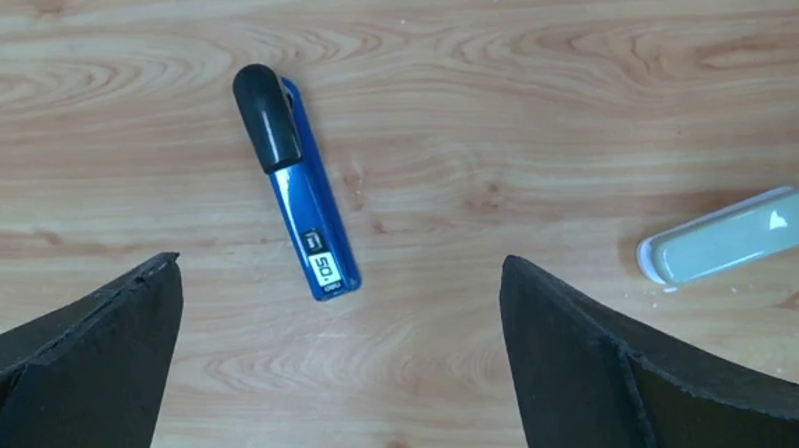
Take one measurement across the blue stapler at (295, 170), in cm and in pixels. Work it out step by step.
True size ≈ 14.3 cm
Edges: (255, 65), (342, 292)
Size in pixels = sqrt((342 - 255)^2 + (292 - 65)^2) = 243 px
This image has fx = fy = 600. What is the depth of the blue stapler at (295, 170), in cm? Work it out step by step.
Distance from the camera = focal length * true size / size in pixels = 600 * 14.3 / 243 = 35.3 cm
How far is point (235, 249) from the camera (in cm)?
40.2
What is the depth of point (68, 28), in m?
0.429
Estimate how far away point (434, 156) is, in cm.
39.7
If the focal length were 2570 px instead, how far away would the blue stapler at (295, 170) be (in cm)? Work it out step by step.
Distance from the camera = focal length * true size / size in pixels = 2570 * 14.3 / 243 = 151.2 cm
